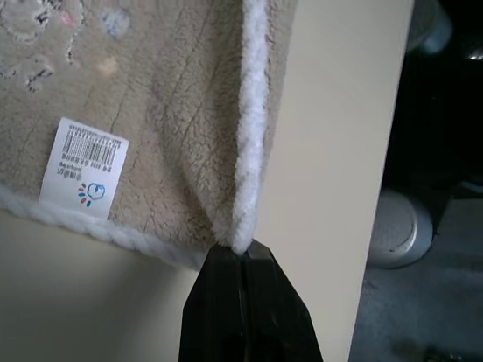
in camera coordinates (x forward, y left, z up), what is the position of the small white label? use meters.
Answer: 0.118, 0.040, 0.019
